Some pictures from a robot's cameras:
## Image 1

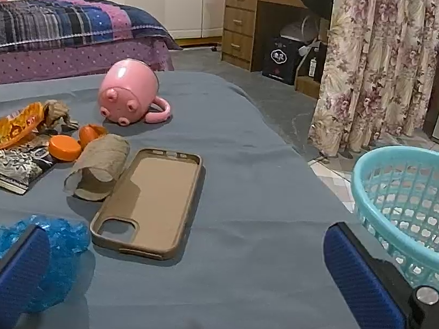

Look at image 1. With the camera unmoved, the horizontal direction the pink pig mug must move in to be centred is right.
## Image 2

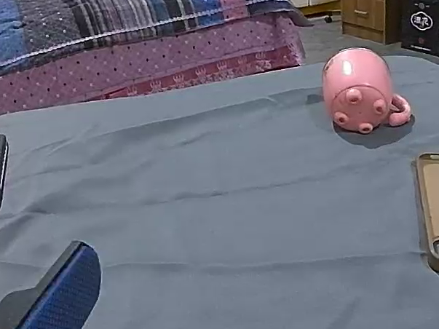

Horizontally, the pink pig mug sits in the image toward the right.
